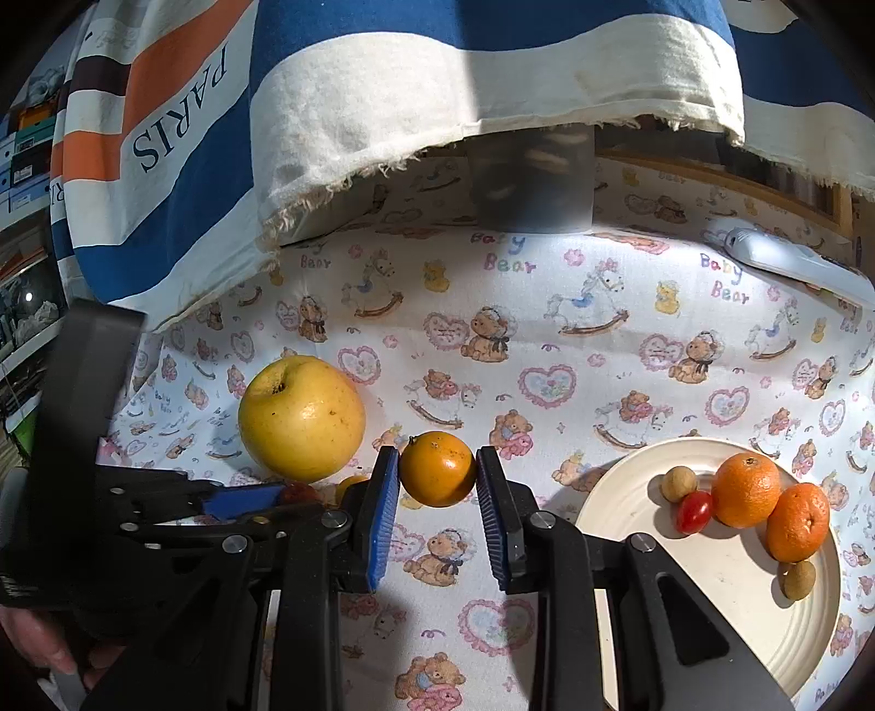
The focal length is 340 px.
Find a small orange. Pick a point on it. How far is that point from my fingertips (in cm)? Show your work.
Where the fingertips would meet: at (440, 461), depth ≈ 12.9 cm
Small orange: at (438, 468), depth ≈ 11.0 cm
Forward = object depth − fingertip depth = 11.0 − 12.9 = -1.9 cm
Right of the fingertips ≈ -0.1 cm
Down from the fingertips ≈ -0.3 cm
Distance = √(forward² + right² + down²) = √((-1.9)² + (-0.1)² + (-0.3)²) = 1.9 cm
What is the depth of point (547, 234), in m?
0.170
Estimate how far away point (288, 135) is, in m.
0.070
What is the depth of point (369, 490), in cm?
9.1
